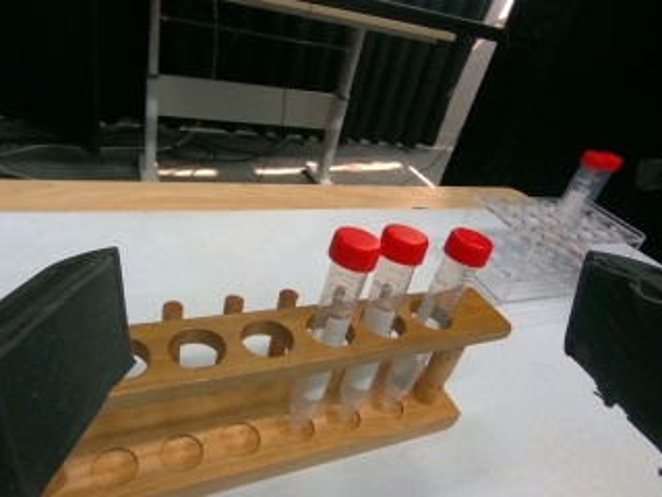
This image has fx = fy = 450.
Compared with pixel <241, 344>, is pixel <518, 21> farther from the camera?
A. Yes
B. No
A
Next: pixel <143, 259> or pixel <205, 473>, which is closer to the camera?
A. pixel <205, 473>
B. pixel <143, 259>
A
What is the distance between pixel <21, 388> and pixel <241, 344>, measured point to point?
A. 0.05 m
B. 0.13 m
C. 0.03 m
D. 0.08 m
B
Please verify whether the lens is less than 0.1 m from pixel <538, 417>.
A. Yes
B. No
B
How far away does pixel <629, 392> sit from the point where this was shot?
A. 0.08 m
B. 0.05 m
A
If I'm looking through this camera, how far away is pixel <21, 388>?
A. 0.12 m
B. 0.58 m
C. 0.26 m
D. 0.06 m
D
